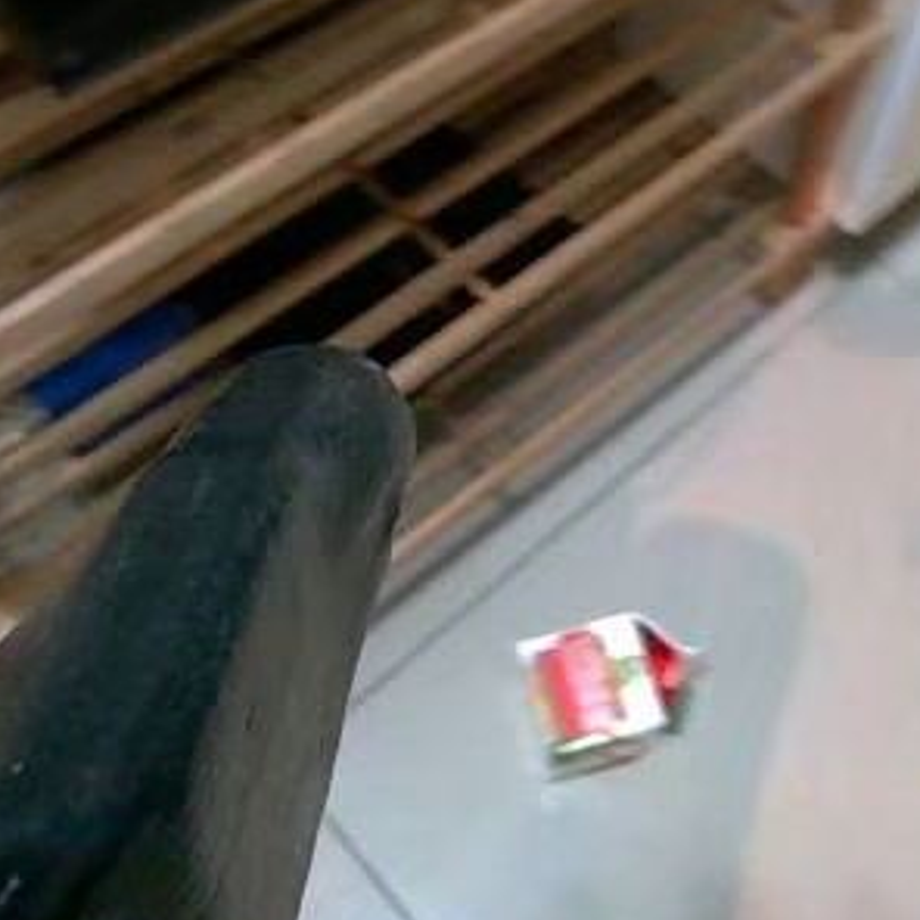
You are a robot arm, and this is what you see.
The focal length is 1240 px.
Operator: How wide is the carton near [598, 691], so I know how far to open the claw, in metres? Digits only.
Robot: 0.096
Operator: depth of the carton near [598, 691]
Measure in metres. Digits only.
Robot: 0.725
